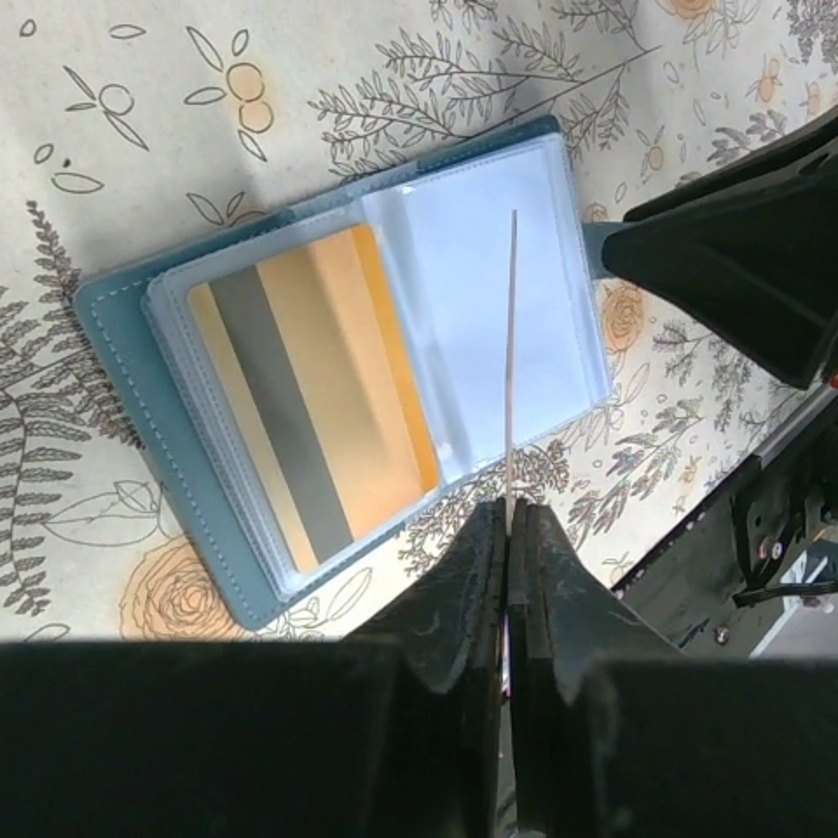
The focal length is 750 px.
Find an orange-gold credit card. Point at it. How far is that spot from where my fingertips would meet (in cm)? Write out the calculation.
Where the fingertips would meet: at (512, 521), depth ≈ 14.9 cm
Orange-gold credit card: at (295, 318), depth ≈ 19.4 cm
Forward = object depth − fingertip depth = 19.4 − 14.9 = 4.5 cm
Right of the fingertips ≈ -5.7 cm
Down from the fingertips ≈ -4.7 cm
Distance = √(forward² + right² + down²) = √(4.5² + (-5.7)² + (-4.7)²) = 8.7 cm
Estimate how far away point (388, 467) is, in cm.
22.5
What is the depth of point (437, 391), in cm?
23.6
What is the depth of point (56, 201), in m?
0.16
